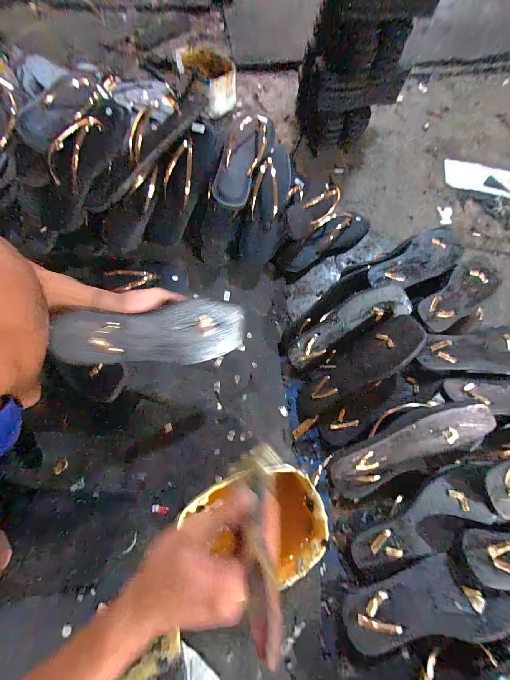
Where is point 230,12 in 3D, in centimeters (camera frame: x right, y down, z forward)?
(-8.9, -121.1, 101.8)

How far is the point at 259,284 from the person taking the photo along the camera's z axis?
0.63 m

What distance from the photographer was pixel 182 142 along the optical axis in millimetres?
511

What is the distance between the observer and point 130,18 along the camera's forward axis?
40.27 inches

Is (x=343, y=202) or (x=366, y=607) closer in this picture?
(x=366, y=607)

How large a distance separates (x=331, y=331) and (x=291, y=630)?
0.46 metres

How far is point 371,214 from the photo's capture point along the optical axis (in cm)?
74.1

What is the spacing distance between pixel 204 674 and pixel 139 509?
0.22 meters

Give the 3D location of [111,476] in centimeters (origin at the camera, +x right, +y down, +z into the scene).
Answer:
(-23.4, 22.3, 44.5)

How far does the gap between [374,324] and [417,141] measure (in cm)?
80.6

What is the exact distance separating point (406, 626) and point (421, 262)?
584 mm

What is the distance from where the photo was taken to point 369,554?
0.42 metres

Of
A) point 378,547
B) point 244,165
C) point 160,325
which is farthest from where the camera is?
point 244,165

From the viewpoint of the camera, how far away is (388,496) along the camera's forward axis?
45.5 cm

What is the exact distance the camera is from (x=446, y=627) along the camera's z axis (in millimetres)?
362

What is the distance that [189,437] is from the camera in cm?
48.7

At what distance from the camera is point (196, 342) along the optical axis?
1.274 ft

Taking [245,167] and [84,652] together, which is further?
[245,167]

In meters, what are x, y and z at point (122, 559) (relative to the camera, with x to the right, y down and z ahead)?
(-0.192, 0.318, 0.394)

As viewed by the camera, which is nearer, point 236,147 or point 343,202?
point 236,147

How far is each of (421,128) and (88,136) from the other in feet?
3.15

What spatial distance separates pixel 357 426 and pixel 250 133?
599mm

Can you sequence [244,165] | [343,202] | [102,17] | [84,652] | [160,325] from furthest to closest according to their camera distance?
[102,17] > [343,202] > [244,165] > [160,325] > [84,652]
